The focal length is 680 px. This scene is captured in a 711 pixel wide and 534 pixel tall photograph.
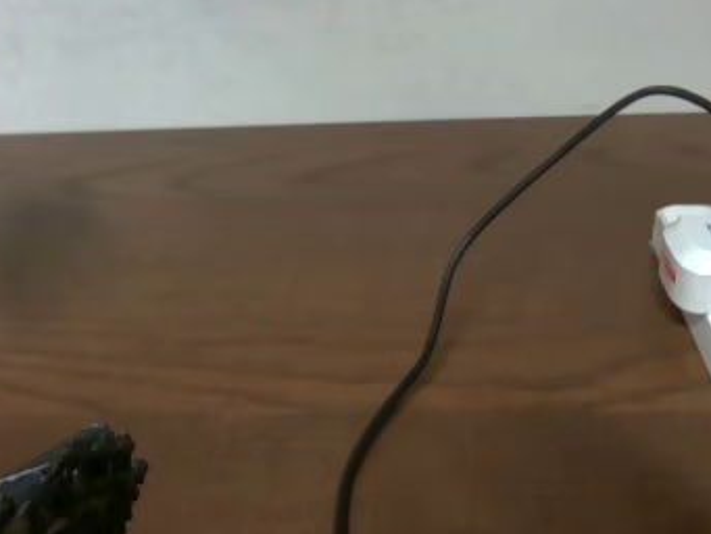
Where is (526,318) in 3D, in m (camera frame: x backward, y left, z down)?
(-0.372, -0.096, 0.029)

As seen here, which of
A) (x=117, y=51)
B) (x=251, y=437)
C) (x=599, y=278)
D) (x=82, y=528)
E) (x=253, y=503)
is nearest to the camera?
(x=82, y=528)

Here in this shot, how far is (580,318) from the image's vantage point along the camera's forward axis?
0.366 meters

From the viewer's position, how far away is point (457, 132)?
23.01 inches

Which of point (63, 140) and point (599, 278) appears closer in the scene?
point (599, 278)

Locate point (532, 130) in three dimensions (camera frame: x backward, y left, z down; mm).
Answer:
(-573, -156, -120)

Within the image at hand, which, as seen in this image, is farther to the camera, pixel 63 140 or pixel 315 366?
pixel 63 140

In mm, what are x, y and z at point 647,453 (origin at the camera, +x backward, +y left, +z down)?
(-288, -128, 82)

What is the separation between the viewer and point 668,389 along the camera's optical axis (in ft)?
1.033

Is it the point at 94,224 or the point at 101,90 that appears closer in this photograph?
the point at 94,224

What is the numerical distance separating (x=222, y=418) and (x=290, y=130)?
345mm

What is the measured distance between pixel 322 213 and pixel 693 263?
264 mm

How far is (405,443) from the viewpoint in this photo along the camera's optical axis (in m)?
0.312

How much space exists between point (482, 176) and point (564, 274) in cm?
13.8

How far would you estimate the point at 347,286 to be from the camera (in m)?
0.417

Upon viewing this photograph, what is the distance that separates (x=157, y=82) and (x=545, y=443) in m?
0.489

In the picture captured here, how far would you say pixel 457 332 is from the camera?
37.0 cm

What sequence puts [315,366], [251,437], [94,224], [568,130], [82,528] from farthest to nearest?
[568,130] > [94,224] > [315,366] > [251,437] > [82,528]

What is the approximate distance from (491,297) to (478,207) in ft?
0.345

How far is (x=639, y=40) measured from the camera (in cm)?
54.3

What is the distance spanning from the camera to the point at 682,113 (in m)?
0.571

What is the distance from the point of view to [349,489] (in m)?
0.296

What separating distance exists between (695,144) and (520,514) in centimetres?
38.0
